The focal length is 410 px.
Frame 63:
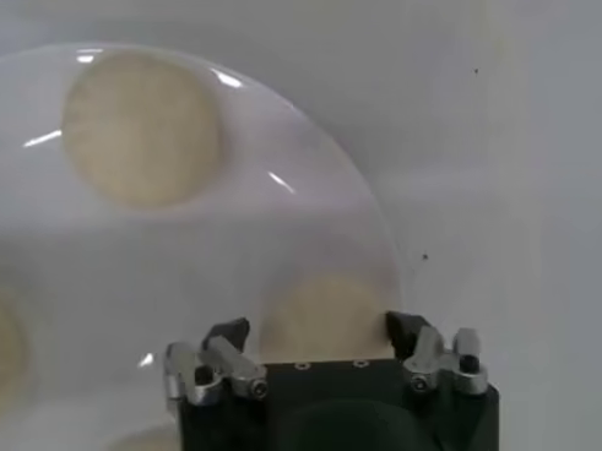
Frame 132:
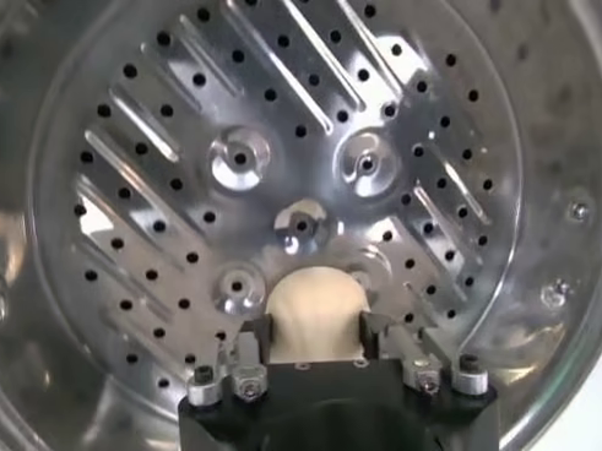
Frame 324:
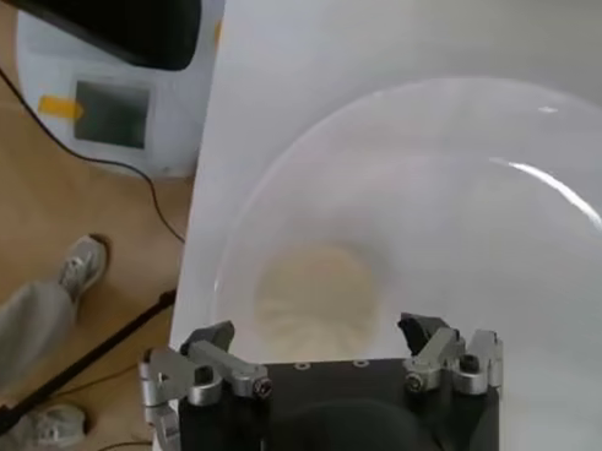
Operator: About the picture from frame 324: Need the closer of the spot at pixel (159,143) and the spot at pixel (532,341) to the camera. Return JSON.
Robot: {"value": "spot at pixel (532,341)"}
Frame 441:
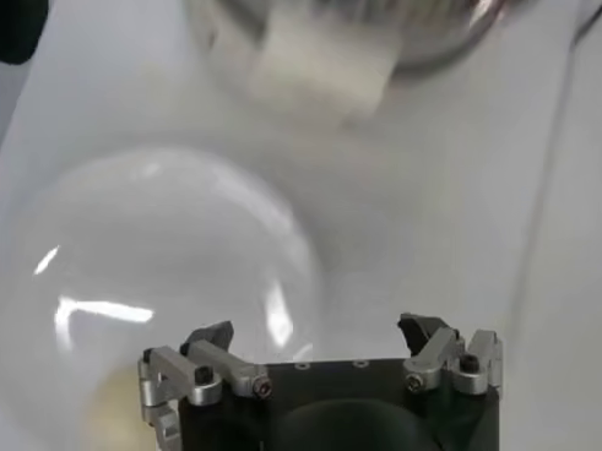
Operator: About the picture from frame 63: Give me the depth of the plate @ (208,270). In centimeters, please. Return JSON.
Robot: {"value_cm": 24.1}
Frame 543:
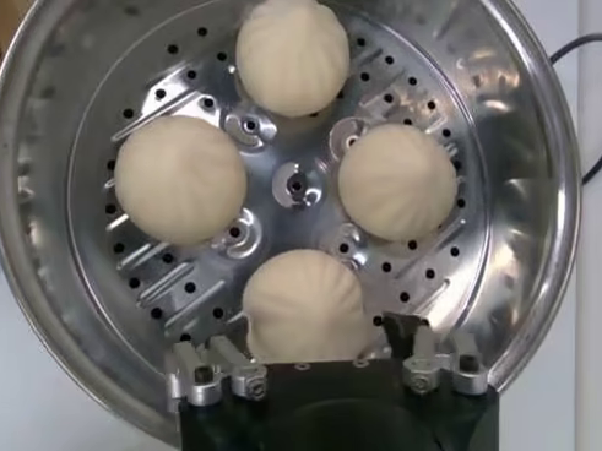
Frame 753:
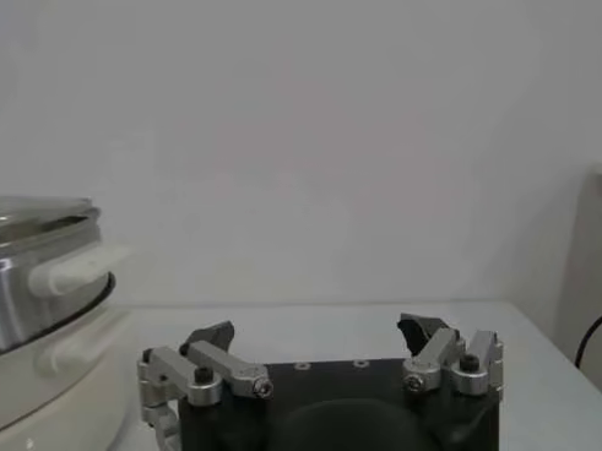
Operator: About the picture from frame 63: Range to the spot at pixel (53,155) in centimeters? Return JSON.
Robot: {"value_cm": 22.2}
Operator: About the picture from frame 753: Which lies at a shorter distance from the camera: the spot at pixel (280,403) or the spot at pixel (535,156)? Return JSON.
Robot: {"value": "spot at pixel (280,403)"}
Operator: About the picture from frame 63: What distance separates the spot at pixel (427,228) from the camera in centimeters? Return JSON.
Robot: {"value_cm": 28.0}
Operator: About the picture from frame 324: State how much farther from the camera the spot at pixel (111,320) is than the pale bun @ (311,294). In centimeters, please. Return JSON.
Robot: {"value_cm": 85.3}
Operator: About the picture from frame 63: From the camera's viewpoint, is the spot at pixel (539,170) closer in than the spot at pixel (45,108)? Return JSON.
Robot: {"value": false}
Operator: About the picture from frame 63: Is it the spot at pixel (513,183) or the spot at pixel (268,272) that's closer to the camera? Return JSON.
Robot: {"value": "spot at pixel (268,272)"}
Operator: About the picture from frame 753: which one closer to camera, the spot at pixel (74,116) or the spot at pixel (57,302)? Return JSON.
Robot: {"value": "spot at pixel (57,302)"}
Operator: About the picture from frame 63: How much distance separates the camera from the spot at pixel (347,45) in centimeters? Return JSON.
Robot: {"value_cm": 27.9}
